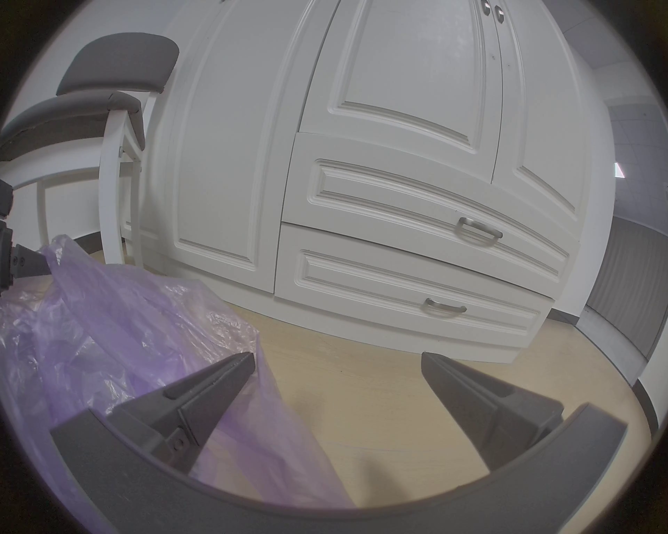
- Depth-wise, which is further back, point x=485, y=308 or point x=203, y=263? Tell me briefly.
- The more distant is point x=203, y=263.
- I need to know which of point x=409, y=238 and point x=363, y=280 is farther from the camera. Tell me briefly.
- Farther: point x=363, y=280
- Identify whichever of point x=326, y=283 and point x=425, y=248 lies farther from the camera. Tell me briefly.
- Point x=326, y=283 is the farther one.
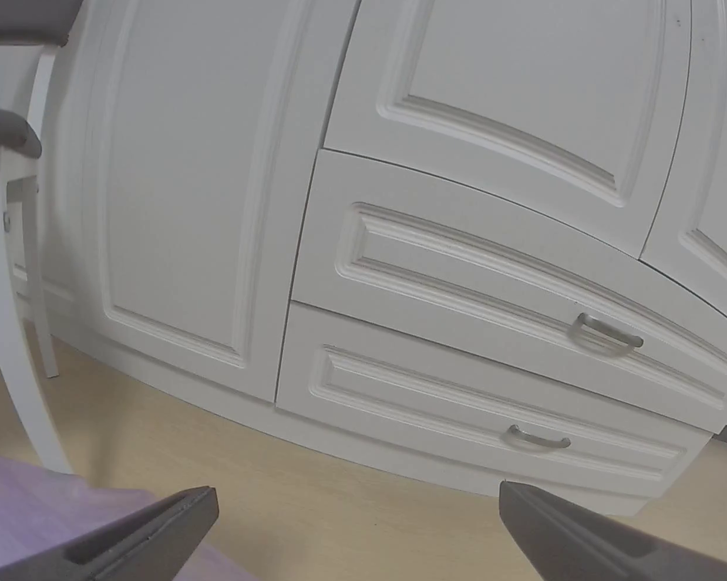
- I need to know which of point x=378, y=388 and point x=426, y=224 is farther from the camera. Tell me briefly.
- Farther: point x=378, y=388
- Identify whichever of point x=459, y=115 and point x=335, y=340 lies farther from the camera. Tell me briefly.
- Point x=335, y=340 is the farther one.
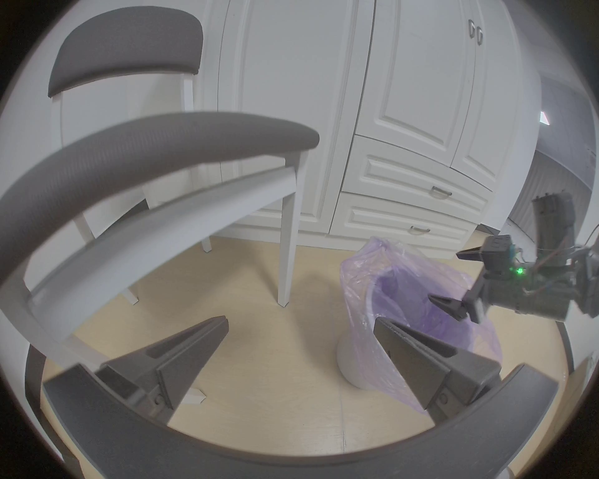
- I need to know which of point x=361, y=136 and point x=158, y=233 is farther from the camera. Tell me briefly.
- Farther: point x=361, y=136
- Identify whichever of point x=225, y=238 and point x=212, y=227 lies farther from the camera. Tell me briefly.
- Point x=225, y=238 is the farther one.
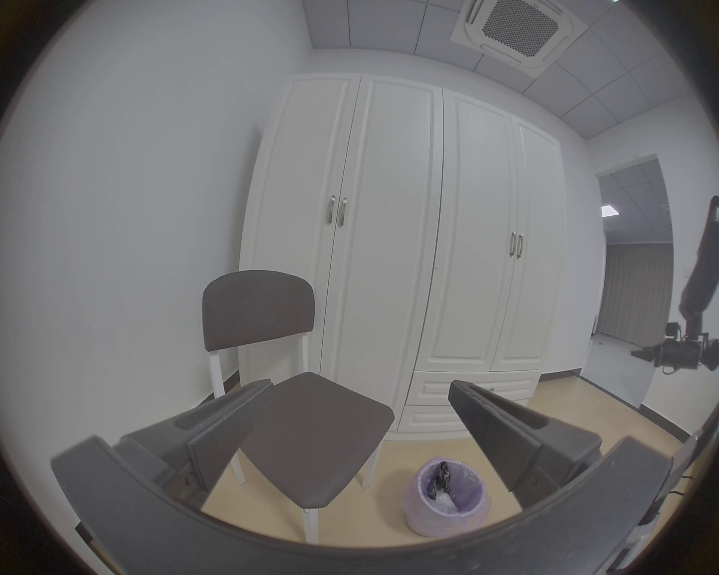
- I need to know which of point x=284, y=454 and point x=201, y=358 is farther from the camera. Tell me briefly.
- Farther: point x=201, y=358
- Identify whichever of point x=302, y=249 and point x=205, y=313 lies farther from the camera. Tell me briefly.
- Point x=302, y=249 is the farther one.
